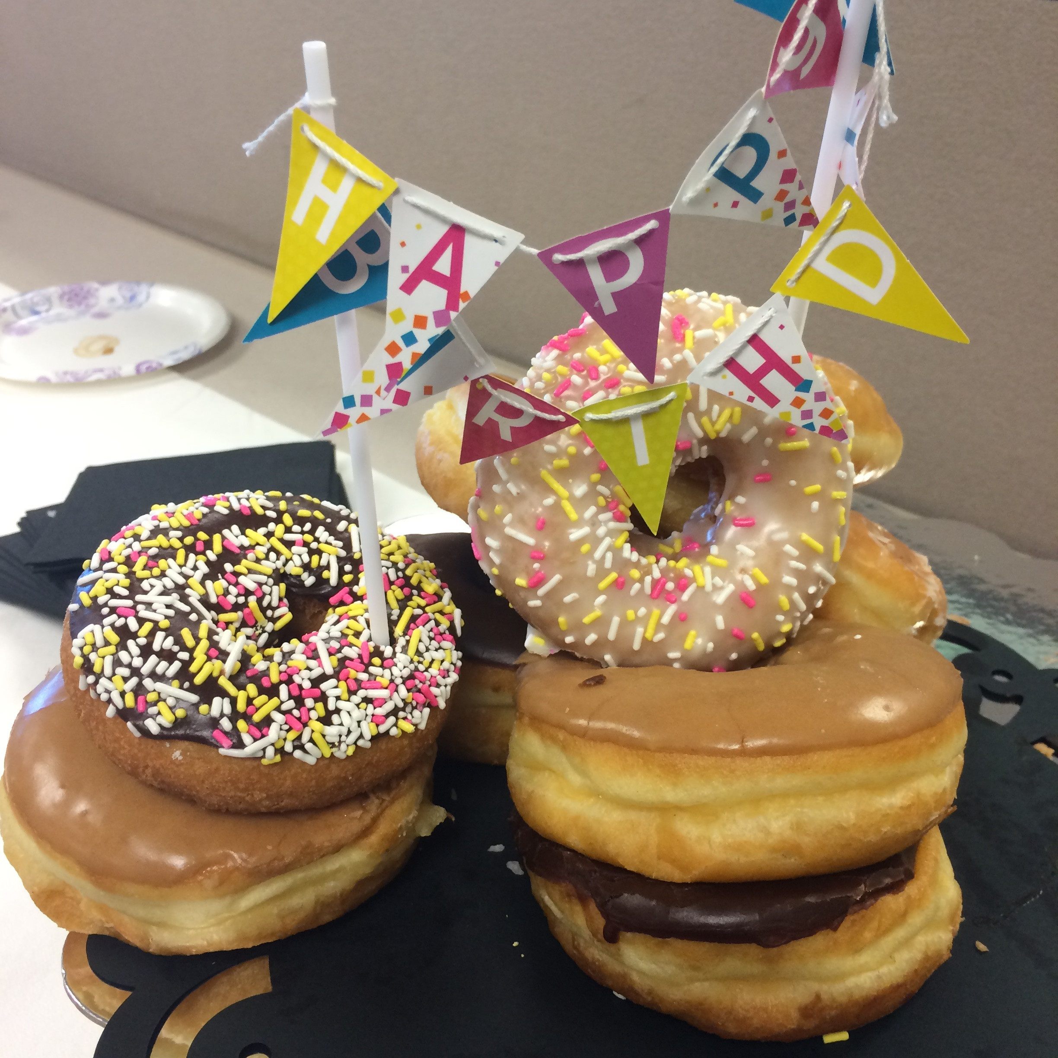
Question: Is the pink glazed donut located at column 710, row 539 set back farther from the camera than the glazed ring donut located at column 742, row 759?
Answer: yes

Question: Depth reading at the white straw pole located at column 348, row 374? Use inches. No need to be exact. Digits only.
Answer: 11

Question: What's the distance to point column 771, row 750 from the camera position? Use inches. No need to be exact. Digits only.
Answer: 11

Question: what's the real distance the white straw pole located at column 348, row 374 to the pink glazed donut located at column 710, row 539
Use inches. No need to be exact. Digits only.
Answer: 4

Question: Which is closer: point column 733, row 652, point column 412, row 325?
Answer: point column 412, row 325

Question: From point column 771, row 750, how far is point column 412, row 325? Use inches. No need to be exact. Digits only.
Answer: 4

